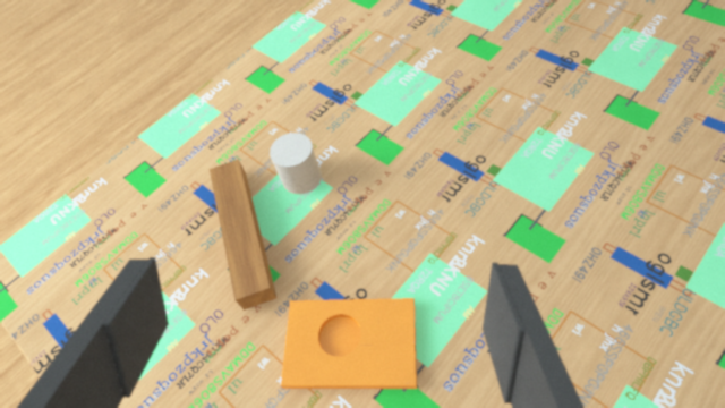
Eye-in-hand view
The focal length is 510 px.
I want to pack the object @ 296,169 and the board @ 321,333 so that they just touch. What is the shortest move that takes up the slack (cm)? ~10.5cm
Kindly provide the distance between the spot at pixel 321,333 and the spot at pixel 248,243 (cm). ~9.4cm
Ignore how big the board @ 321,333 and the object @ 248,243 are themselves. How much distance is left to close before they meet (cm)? ~1.4cm
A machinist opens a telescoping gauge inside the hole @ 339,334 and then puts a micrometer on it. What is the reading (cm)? ~3.2cm
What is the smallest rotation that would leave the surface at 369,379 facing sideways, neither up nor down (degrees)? ~89 deg
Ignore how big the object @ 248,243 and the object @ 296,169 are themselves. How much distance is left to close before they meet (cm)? ~3.0cm
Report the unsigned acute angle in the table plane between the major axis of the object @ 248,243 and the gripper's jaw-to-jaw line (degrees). ~71 deg
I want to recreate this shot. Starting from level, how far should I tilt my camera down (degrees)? ~56 deg
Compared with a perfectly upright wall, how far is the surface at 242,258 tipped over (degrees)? ~90 deg
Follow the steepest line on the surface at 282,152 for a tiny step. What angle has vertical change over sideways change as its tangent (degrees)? ~0 deg
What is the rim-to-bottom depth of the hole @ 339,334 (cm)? ~0.6cm
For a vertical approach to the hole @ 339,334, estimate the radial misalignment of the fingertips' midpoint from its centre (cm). ~8.1cm
